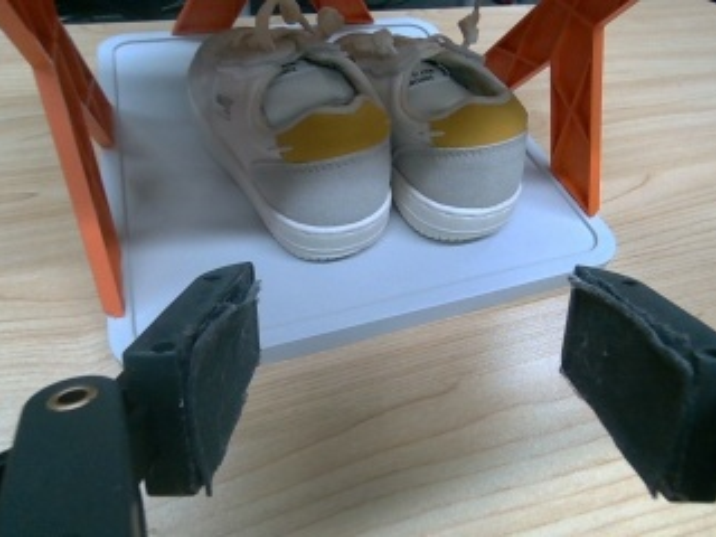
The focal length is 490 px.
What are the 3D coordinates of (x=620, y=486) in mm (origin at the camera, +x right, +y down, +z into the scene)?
(100, 83, 181)

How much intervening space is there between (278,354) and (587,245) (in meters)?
0.16

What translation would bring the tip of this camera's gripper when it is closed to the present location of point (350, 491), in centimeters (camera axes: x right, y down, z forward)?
(-1.4, 7.2, 5.9)

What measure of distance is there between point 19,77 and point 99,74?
0.06m

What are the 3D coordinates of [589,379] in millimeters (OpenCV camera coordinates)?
(41, 20, 85)

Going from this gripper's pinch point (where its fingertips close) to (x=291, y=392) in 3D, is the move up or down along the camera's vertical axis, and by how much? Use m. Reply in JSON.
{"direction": "down", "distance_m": 0.042}

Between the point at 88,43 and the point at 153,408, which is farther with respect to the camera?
the point at 88,43

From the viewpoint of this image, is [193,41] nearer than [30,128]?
No

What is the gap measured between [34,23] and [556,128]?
0.24 m

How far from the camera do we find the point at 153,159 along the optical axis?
10.06 inches

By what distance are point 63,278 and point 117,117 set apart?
0.11 meters

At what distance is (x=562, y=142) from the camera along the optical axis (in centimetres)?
26.3

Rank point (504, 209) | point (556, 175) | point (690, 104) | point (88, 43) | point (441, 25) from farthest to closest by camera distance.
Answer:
point (441, 25)
point (690, 104)
point (88, 43)
point (556, 175)
point (504, 209)

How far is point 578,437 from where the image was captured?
192 millimetres

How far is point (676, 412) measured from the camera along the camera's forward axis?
6.6 centimetres

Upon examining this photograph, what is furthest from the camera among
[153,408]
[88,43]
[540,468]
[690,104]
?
[690,104]

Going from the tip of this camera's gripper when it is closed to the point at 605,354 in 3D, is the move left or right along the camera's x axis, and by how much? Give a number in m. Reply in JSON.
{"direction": "right", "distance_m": 0.031}

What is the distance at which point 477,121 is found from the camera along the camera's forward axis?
19.5 centimetres

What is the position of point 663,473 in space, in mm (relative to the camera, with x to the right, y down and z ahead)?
(44, 29, 68)

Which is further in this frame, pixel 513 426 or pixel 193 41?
pixel 193 41

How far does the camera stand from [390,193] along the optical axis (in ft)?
0.73

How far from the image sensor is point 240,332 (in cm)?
8.3

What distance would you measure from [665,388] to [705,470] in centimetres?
1.2

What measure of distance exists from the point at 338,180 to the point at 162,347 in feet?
0.45

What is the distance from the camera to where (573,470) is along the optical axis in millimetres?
184

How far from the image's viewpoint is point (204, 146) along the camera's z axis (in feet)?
0.87

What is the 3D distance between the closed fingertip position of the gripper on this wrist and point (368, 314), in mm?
95
